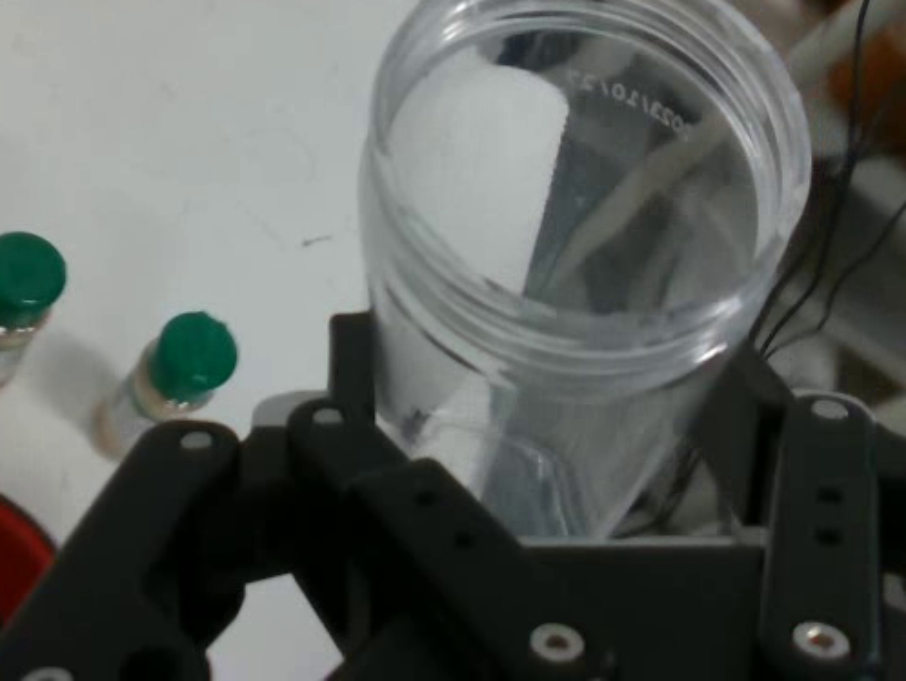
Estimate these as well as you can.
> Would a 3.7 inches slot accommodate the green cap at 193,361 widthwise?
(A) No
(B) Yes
(B) Yes
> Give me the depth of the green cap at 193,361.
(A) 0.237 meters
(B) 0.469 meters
(B) 0.469 meters
